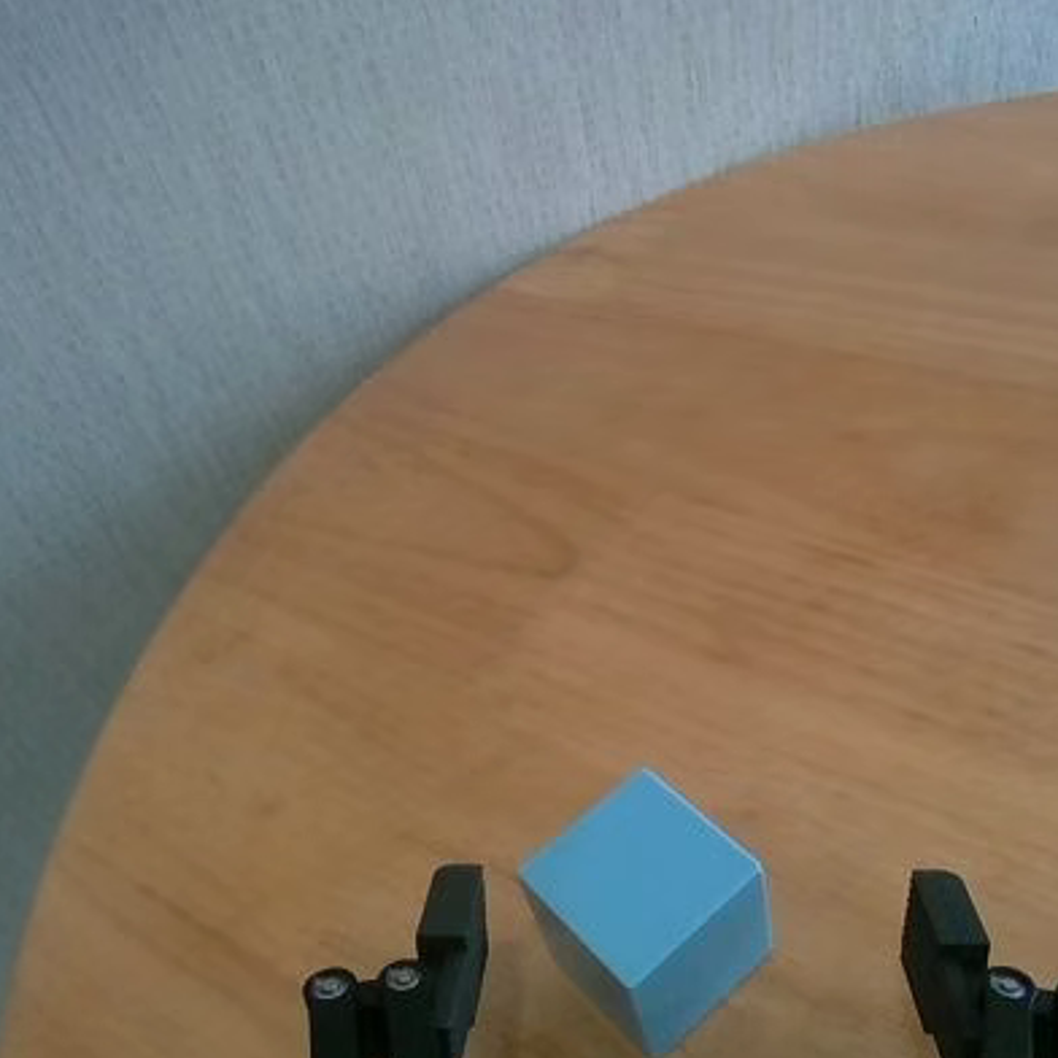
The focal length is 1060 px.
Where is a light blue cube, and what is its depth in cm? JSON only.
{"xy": [651, 902], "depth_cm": 17.0}
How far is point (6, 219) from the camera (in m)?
0.297
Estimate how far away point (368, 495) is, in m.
0.303
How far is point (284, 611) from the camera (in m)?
0.275
